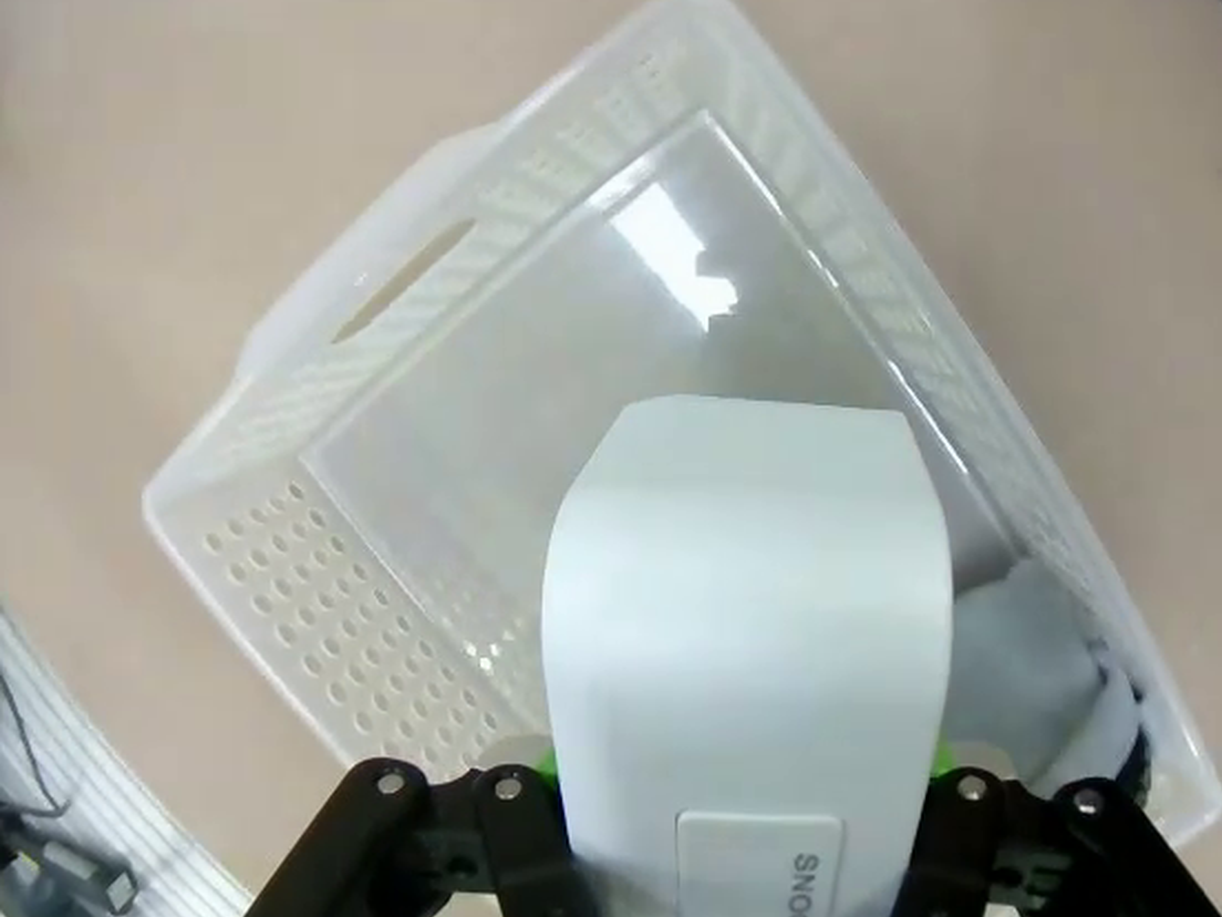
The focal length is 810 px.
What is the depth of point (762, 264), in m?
0.242
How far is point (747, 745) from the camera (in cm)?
8.3
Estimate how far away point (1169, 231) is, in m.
0.220
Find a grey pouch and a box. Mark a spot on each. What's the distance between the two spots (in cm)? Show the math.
Grey pouch: pixel (1037, 658), depth ~ 21.6 cm
Box: pixel (742, 625), depth ~ 8.1 cm
Difference in the image plane ~ 10.4 cm
Depth difference = 21.6 - 8.1 = 13.5 cm
Total distance = sqrt(difference in the image plane**2 + depth difference**2) = sqrt(10.4**2 + 13.5**2) = 17.0 cm
